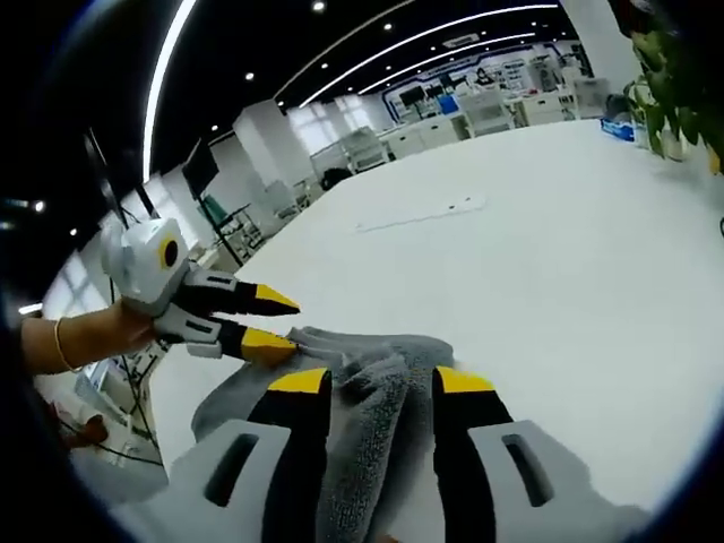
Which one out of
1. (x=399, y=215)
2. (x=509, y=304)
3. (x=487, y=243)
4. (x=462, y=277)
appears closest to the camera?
(x=509, y=304)

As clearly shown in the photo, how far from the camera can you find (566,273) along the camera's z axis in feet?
0.56

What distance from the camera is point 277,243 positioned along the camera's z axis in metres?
0.73

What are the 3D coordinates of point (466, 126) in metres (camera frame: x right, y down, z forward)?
(1.030, -1.543, 2.229)

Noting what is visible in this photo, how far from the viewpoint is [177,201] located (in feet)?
11.24

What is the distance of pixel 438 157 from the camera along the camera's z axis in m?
0.71

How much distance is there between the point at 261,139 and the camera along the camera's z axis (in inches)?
143.50

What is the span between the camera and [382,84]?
5240 mm

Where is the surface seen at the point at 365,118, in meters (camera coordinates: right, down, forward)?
(-0.231, -3.882, 5.562)

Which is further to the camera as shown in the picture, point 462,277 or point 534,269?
point 462,277

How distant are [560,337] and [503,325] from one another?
51 mm

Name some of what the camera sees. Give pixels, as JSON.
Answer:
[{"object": "towel", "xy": [363, 390]}]

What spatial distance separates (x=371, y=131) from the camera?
8.329 ft

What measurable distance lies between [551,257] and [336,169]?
2626 mm

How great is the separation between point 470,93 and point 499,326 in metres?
3.19

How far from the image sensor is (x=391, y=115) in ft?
18.38

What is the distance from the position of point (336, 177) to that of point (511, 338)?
2673 mm

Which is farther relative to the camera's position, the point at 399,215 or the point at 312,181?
the point at 312,181
